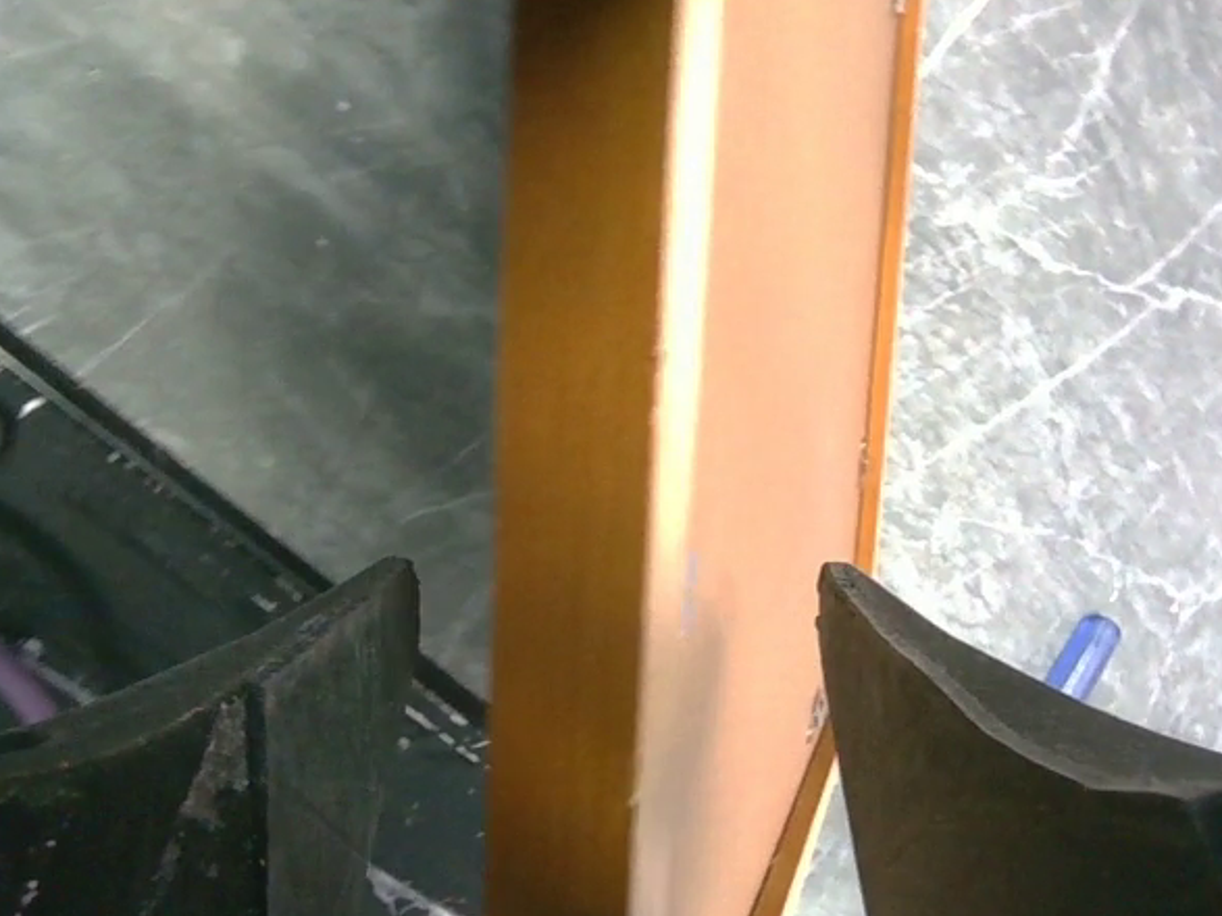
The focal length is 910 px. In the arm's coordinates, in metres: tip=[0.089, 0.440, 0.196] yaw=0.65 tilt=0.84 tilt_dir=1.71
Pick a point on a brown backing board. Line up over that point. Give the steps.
Brown backing board: pixel (700, 78)
Spot straight below the gripper: (376, 442)
Gap right in the picture ~ -0.010 m, after correcting for the viewing angle (in raw pixels, the point is right of the landing spot)
Gap up in the picture ~ 0.068 m
Picture right, in the arm's axes = (cos(yaw), sin(yaw)) = (cos(0.65), sin(0.65)) = (0.796, 0.605)
Picture up, in the arm's axes = (-sin(yaw), cos(yaw)) = (-0.605, 0.796)
Move = gap right * picture right + gap up * picture up = -0.010 * (0.796, 0.605) + 0.068 * (-0.605, 0.796) = (-0.049, 0.048) m
Target = tip + move = (0.089, 0.440) + (-0.049, 0.048) = (0.040, 0.488) m
Length of the move = sqrt((-0.049)**2 + 0.048**2) = 0.069 m
Already lined up (within 0.02 m)? 0.069 >= 0.02, so no
